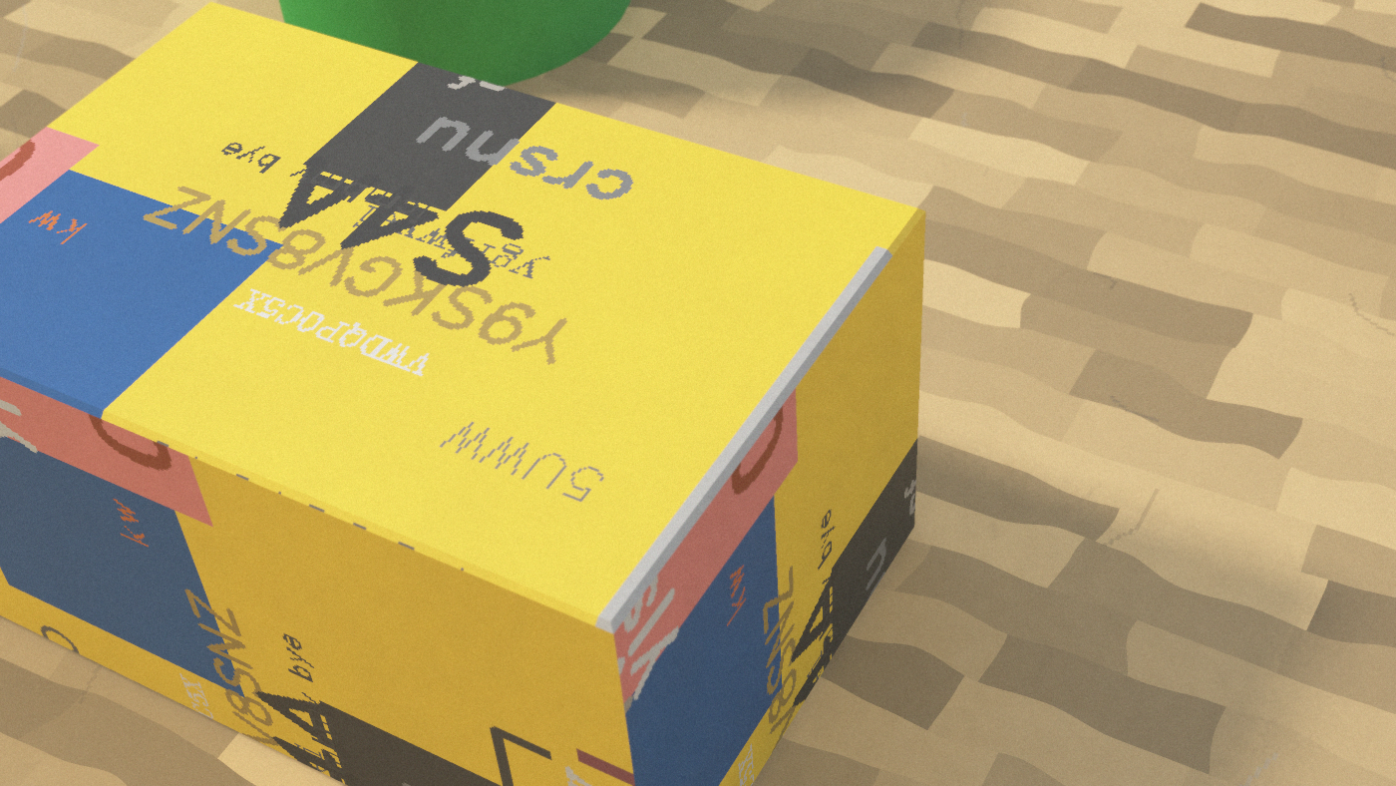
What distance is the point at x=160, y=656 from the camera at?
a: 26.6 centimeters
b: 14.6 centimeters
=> a: 26.6 centimeters
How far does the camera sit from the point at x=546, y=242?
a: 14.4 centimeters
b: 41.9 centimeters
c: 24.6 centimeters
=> c: 24.6 centimeters
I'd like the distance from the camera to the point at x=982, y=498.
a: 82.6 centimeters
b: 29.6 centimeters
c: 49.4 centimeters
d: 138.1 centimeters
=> b: 29.6 centimeters
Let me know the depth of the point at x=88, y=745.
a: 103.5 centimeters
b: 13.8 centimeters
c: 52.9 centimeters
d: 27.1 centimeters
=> d: 27.1 centimeters
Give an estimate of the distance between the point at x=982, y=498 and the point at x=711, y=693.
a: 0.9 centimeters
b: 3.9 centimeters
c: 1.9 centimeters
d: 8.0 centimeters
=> d: 8.0 centimeters
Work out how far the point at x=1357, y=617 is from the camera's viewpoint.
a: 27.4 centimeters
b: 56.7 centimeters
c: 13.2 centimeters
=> a: 27.4 centimeters
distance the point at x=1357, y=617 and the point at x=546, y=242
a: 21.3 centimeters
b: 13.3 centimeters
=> b: 13.3 centimeters
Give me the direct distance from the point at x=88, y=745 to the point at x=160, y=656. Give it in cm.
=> 1.8 centimeters
